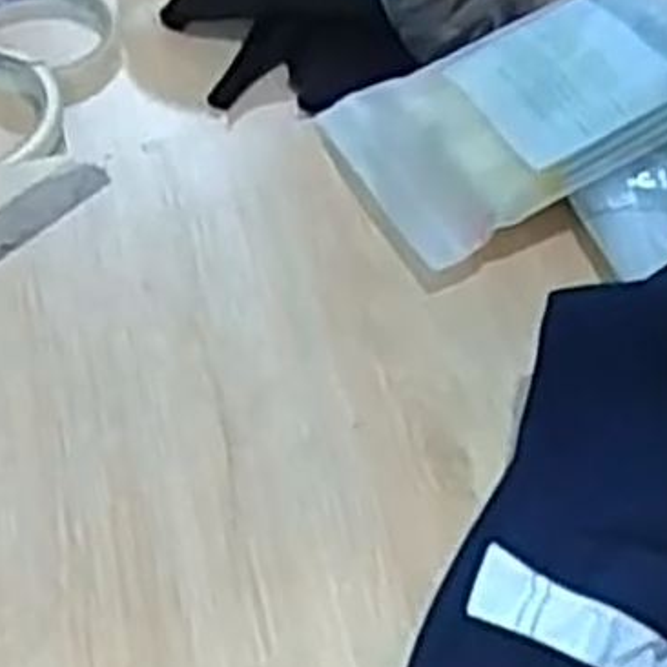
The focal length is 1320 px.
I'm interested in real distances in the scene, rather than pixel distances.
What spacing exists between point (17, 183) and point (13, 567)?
198 mm

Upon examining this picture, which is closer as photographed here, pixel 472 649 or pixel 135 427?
pixel 472 649

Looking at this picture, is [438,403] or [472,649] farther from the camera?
[438,403]

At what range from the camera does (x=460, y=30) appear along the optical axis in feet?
2.212

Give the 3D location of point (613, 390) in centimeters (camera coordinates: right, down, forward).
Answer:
(9.8, 2.0, 46.1)

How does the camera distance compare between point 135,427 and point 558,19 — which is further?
point 558,19

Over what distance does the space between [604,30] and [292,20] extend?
0.197 m

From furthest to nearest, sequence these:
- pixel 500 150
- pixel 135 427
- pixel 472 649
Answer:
pixel 500 150 → pixel 135 427 → pixel 472 649

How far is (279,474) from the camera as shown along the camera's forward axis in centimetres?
50.4

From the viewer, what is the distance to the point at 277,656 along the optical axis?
45.7 cm

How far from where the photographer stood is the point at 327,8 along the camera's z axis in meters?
0.725

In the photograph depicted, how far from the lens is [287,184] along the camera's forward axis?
1.978 feet

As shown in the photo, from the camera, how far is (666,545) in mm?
449

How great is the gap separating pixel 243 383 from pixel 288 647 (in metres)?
0.114

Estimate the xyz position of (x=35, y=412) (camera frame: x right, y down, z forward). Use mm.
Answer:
(-117, 31, 532)

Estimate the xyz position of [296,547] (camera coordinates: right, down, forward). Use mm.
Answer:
(-13, 77, 487)

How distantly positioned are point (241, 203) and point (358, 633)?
21.4 cm

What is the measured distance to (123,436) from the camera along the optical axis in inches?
20.34

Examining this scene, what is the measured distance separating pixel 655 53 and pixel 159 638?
33.0 cm

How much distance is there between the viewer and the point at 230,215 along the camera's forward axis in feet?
1.931

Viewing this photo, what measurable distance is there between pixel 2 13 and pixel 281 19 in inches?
6.32

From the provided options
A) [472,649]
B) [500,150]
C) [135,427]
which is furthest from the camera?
[500,150]

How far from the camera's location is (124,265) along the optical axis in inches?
22.50
